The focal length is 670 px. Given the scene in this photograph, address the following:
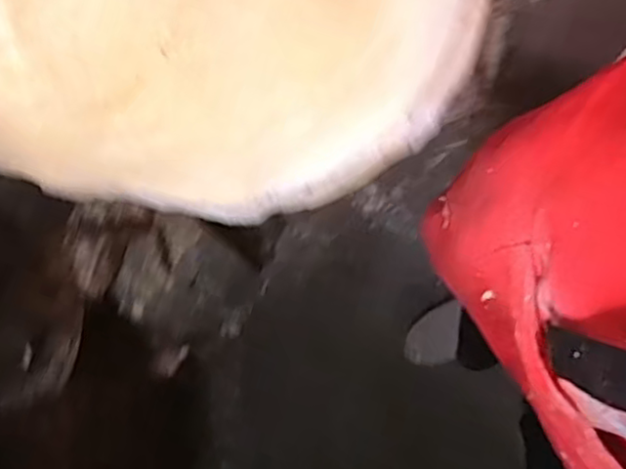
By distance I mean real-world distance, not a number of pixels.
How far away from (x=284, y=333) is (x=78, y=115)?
102.5cm

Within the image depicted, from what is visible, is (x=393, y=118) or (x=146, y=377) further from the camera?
(x=146, y=377)

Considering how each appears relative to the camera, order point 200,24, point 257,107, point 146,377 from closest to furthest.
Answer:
point 200,24, point 257,107, point 146,377

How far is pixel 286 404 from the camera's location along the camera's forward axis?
55.39 inches

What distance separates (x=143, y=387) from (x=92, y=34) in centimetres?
108.6

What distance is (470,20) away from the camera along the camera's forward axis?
48.1 cm

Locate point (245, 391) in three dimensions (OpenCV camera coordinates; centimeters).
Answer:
(-14.7, 31.6, 140.6)

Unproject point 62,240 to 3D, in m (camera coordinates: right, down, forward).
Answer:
(-0.396, 0.008, 1.015)

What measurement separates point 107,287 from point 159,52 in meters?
0.662

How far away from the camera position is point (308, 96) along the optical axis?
0.510 m

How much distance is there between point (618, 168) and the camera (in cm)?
41.1

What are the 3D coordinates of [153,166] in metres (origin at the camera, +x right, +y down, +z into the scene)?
(-0.134, -0.057, 0.540)

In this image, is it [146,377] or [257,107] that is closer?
[257,107]

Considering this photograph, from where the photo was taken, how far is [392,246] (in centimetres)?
148.5

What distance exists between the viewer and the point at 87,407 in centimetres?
128.7

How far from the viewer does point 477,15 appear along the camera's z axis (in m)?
0.480

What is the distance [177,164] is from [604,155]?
31.1cm

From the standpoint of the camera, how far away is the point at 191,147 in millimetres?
528

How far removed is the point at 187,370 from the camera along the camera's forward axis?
149.6cm

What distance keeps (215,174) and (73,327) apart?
1.655ft

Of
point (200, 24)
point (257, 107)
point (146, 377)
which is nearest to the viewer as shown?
point (200, 24)

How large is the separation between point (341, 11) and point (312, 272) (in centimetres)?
104.8
